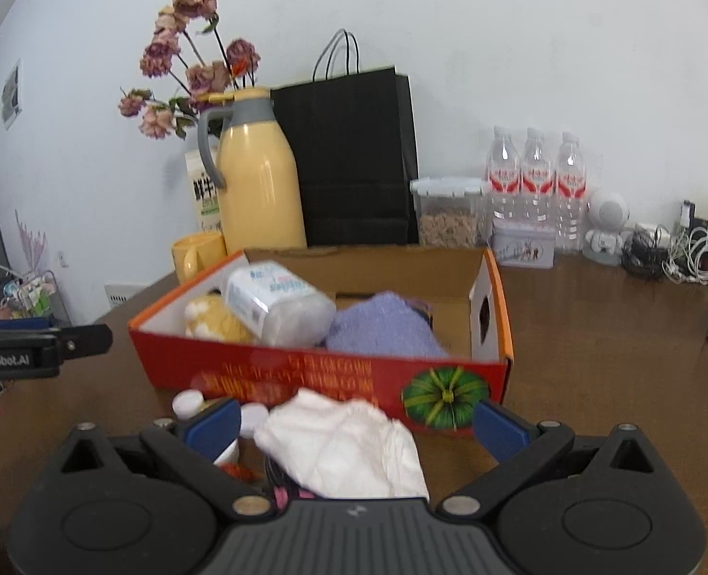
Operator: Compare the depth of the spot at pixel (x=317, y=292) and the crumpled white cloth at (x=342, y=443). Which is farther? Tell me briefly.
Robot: Probably the spot at pixel (x=317, y=292).
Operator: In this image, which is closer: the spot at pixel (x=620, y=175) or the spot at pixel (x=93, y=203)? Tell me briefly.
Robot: Looks like the spot at pixel (x=620, y=175).
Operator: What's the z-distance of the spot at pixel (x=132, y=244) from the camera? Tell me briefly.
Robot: Somewhere near 1040 millimeters.
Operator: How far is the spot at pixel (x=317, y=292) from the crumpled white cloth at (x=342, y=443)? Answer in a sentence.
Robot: I get 135 millimeters.
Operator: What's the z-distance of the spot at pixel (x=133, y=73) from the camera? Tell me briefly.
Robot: Close to 783 millimeters.
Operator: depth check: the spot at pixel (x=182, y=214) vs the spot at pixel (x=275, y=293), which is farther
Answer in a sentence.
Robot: My answer is the spot at pixel (x=182, y=214).
